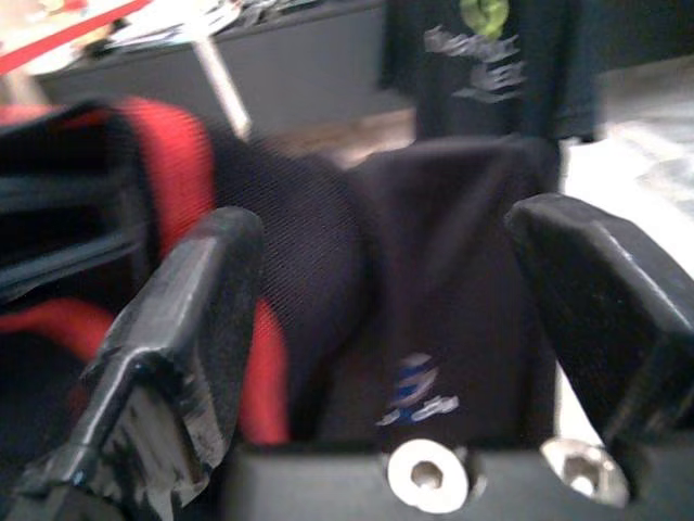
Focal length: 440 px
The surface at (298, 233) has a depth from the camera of 4.7 inches.
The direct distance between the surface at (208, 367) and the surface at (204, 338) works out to 0.2 inches.
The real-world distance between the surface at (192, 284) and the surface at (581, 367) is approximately 2.6 inches.
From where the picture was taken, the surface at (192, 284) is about 2.5 inches away.
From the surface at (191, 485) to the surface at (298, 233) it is 2.7 inches.
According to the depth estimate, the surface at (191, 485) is 2.6 inches from the camera.
